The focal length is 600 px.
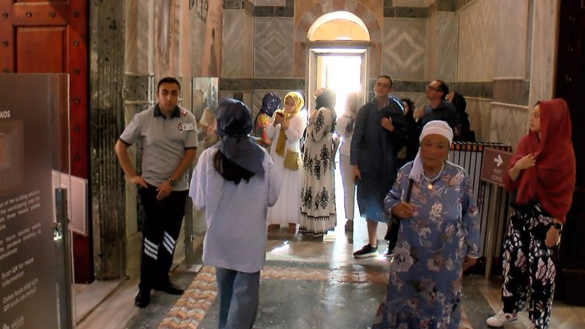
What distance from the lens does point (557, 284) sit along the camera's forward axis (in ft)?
15.8

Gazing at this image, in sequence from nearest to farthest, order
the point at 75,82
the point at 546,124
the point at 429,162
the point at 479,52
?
the point at 429,162 → the point at 546,124 → the point at 75,82 → the point at 479,52

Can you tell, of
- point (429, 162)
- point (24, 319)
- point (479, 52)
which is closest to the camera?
point (24, 319)

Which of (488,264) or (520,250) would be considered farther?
(488,264)

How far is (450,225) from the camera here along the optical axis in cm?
325

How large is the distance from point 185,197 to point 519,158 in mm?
2482

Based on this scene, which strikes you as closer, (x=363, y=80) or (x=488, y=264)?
(x=488, y=264)

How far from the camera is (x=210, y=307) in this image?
448cm

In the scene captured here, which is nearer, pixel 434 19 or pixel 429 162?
pixel 429 162

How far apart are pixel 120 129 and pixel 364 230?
10.8ft

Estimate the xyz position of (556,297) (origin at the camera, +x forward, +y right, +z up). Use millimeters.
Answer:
(4816, 2072, -1044)

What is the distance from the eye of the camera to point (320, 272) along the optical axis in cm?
538

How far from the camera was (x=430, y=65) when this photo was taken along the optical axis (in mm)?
10341

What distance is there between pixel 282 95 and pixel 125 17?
242 inches

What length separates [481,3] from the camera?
795 centimetres

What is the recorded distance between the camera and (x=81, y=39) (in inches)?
184

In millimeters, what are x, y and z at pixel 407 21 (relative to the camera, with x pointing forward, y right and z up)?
(10661, 2036, 2544)

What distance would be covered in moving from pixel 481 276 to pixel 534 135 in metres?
1.79

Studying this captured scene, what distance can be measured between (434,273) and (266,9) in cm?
826

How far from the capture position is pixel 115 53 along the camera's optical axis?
4.76 m

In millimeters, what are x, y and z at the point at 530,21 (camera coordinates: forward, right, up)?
(5255, 2066, 1241)

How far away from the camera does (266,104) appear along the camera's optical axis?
803 centimetres

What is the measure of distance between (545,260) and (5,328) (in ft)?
10.8
